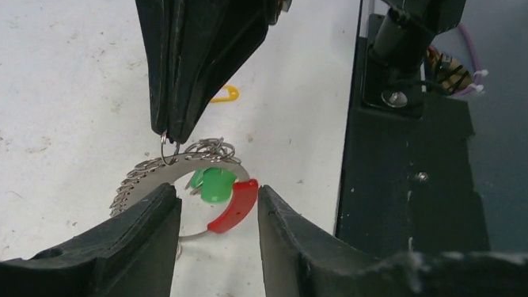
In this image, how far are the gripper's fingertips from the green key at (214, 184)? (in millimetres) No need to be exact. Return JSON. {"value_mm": 48}
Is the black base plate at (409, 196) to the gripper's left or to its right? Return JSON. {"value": "right"}
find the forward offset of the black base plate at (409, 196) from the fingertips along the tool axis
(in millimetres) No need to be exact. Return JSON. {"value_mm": 97}
